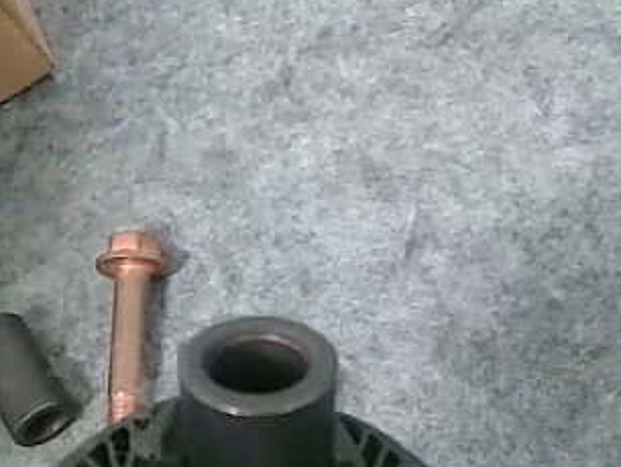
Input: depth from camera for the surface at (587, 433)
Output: 22 cm
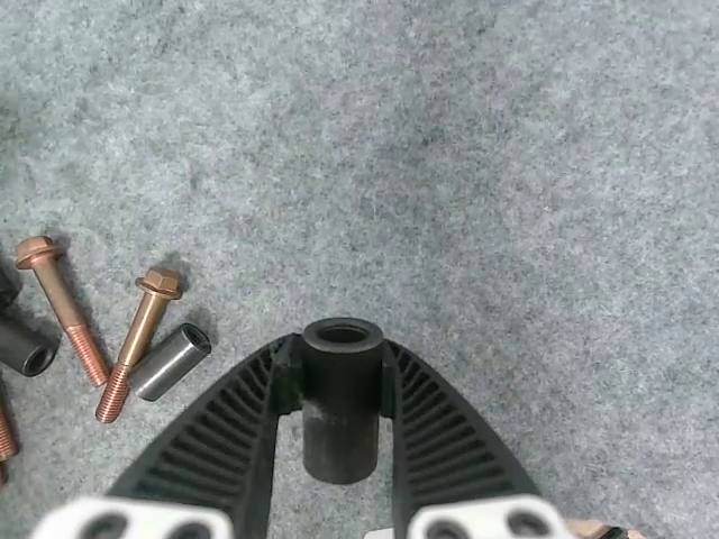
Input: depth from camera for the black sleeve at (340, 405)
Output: 12 cm
